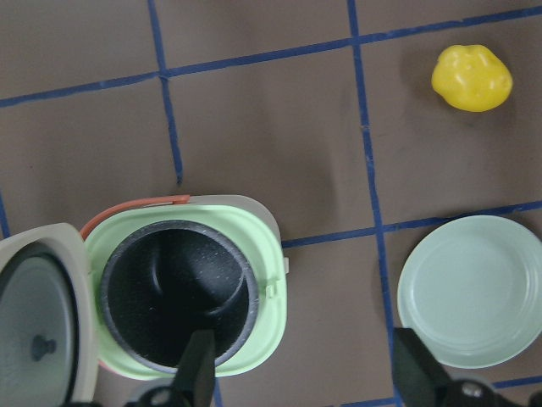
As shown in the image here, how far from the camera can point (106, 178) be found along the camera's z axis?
1.659 ft

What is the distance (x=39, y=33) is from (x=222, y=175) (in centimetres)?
28.7

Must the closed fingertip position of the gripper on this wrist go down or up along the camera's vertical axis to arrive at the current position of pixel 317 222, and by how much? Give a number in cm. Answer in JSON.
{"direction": "up", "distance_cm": 3.2}

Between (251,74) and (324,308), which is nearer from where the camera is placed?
(251,74)

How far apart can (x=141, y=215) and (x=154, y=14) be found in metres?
0.28

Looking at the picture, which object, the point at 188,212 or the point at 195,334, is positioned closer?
the point at 195,334

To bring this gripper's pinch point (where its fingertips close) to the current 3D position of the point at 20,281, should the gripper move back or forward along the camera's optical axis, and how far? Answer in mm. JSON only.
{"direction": "forward", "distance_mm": 143}

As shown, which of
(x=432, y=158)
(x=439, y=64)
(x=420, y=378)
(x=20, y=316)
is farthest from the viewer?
(x=432, y=158)

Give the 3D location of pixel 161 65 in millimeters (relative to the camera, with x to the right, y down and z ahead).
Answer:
(-143, -168, 488)

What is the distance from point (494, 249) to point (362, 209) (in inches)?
6.99

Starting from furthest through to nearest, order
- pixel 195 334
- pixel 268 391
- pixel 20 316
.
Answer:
1. pixel 268 391
2. pixel 20 316
3. pixel 195 334

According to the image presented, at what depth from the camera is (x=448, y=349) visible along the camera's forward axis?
1.693ft

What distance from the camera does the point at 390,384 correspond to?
1.758 ft

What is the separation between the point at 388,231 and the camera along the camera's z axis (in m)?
0.51

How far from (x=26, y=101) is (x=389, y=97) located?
0.46 metres

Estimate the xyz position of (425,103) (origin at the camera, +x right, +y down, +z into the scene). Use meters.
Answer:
(0.187, -0.122, 0.491)

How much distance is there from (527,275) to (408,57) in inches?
12.51

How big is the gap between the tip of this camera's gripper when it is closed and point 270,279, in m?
0.20

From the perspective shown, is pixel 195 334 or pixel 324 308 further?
pixel 324 308

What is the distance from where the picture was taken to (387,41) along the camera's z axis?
0.48 metres

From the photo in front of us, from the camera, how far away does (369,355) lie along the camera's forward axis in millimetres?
531

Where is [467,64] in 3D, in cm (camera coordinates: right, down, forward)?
(21.6, -15.5, 44.2)

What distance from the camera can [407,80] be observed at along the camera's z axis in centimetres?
48.7

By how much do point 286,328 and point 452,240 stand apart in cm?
24.6

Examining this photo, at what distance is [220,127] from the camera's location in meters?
0.50

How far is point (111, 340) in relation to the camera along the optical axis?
36.8cm

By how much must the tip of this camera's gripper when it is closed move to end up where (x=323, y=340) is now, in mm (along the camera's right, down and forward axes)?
(54, 129, 369)
